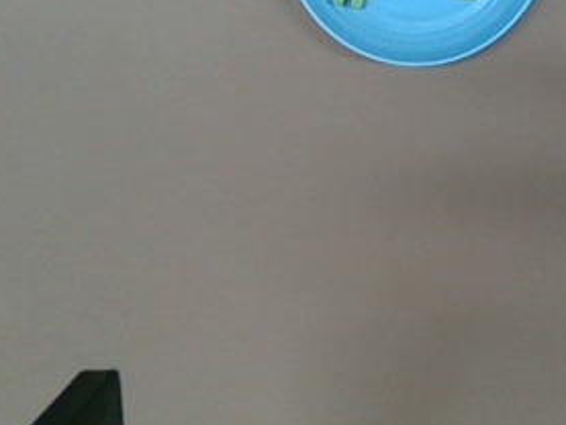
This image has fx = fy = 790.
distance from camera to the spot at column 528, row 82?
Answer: 23.8 in
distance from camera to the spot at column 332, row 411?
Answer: 28.1 in
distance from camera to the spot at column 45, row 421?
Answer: 5.5 in
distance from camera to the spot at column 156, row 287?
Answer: 27.2 in
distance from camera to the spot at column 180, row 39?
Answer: 24.5 in
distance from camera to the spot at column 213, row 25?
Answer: 24.2 in
